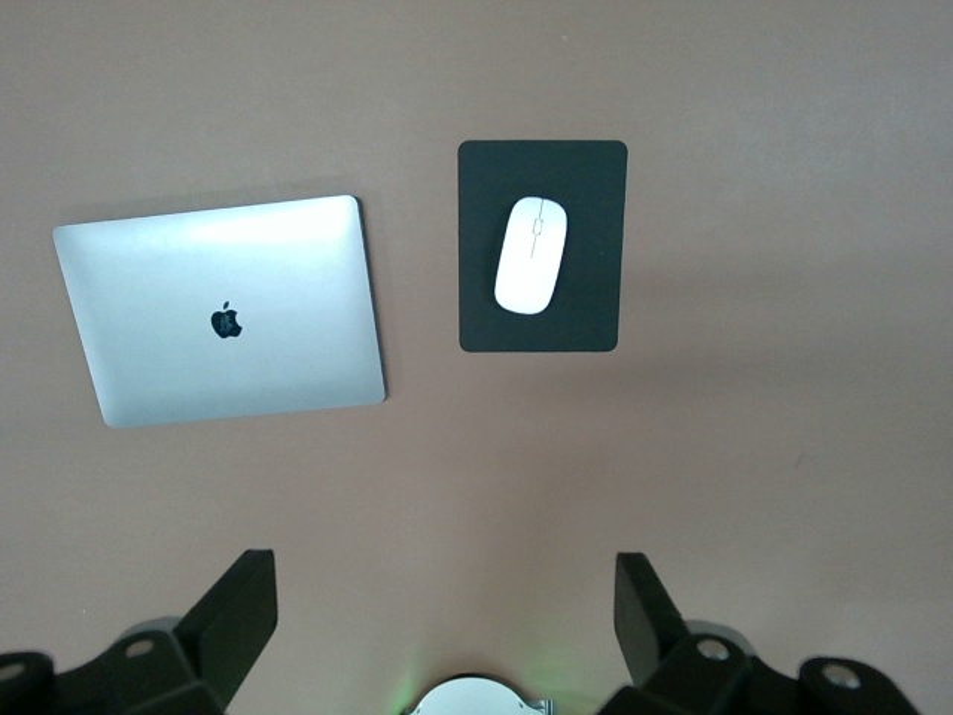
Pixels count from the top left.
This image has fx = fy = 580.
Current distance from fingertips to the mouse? 43.2 cm.
